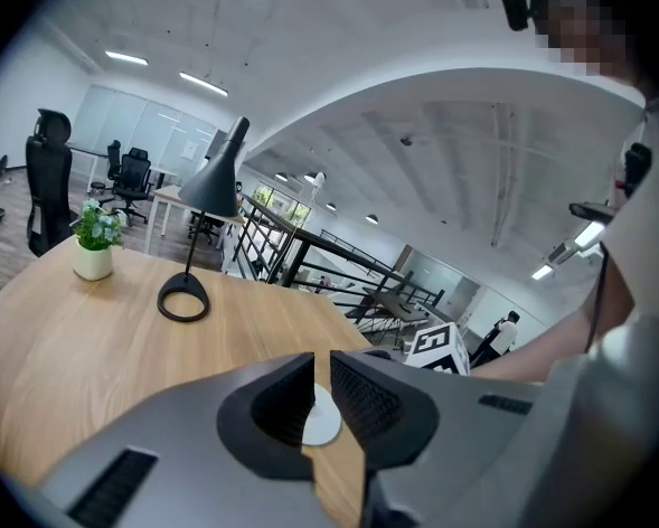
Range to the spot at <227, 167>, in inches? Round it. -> 12
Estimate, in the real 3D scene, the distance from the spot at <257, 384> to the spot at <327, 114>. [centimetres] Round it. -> 204
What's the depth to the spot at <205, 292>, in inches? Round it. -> 17
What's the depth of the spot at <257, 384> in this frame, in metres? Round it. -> 0.06
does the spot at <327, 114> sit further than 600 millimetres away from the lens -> yes
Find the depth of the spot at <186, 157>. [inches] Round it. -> 120
